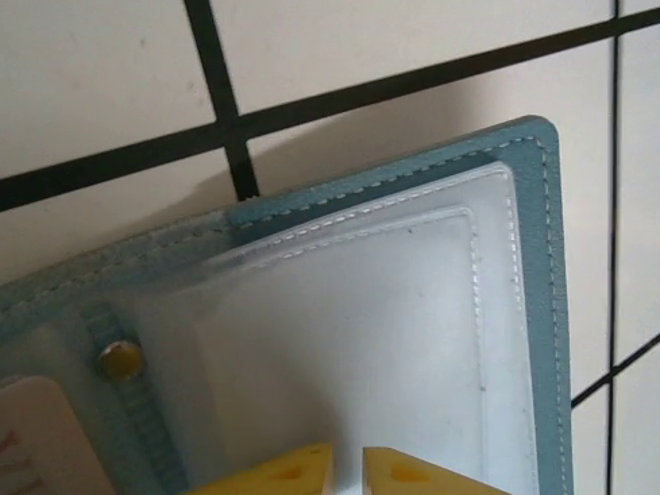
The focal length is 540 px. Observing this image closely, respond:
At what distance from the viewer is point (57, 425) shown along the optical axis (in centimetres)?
6.7

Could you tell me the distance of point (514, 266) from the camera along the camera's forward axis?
0.098 meters

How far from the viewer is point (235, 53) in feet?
0.266

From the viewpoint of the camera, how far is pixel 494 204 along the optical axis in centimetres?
9.4

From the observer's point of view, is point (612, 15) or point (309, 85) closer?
point (309, 85)

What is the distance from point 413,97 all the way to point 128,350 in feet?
0.215

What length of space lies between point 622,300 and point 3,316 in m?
0.156

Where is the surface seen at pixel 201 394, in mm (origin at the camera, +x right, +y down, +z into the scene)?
(-19, 22, 79)

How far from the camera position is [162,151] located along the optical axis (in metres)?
0.078

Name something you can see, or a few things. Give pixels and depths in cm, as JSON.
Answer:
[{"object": "card holder", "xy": [545, 289], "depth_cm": 10.1}]

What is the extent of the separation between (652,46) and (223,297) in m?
0.128

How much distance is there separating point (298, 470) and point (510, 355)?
1.91 inches

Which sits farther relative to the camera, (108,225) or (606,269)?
(606,269)

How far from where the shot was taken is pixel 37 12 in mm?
67

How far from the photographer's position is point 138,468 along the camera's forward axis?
77 millimetres

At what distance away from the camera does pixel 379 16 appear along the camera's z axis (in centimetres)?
9.3

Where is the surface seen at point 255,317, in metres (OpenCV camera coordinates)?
(-0.011, 0.011, 0.081)

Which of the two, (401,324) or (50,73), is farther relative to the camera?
(401,324)
